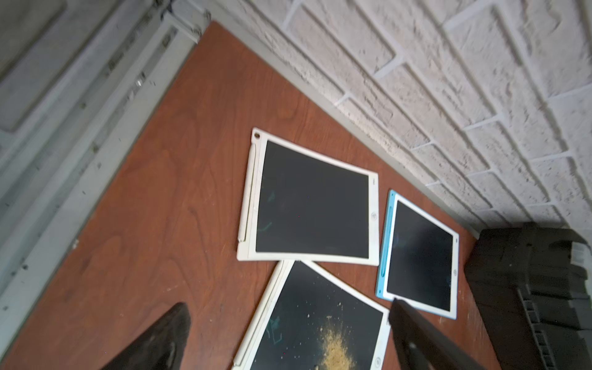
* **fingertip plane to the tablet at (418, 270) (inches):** 10
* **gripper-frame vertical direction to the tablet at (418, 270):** down
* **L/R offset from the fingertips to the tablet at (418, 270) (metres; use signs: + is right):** +0.26
